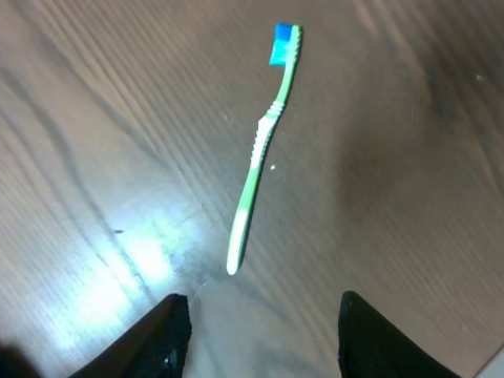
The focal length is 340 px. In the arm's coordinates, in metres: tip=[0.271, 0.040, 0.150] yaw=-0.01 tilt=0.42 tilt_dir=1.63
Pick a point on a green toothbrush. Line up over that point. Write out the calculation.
Green toothbrush: pixel (288, 32)
Going straight down, the gripper lands at: (258, 226)
Gap right in the picture ≈ 0.020 m
Gap up in the picture ≈ 0.143 m
Picture right, in the arm's axes = (cos(yaw), sin(yaw)) = (cos(-0.01), sin(-0.01)) = (1.000, -0.010)
Picture up, in the arm's axes = (-sin(yaw), cos(yaw)) = (0.010, 1.000)
Move = gap right × picture right + gap up × picture up = 0.020 × (1.000, -0.010) + 0.143 × (0.010, 1.000) = (0.021, 0.143) m
New position = tip + move = (0.271, 0.040) + (0.021, 0.143) = (0.292, 0.183) m
Length of the move = √(0.021² + 0.143²) = 0.145 m
Lined up to begin with (within 0.02 m)? 0.145 ≥ 0.02, so no
